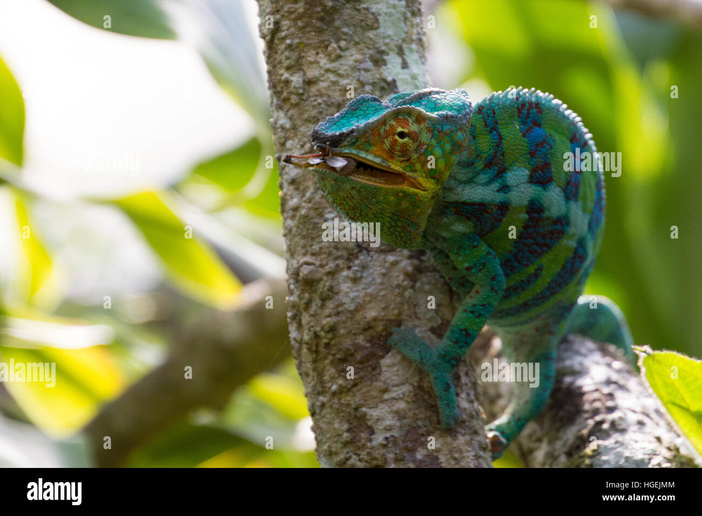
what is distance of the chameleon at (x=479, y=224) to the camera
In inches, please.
11.5 inches
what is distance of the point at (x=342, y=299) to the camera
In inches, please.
10.8 inches
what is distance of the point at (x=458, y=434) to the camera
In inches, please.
10.5 inches
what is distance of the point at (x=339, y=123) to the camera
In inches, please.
10.0 inches
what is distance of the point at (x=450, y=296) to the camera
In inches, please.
11.4 inches
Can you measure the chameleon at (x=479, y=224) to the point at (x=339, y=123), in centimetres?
6.0 centimetres
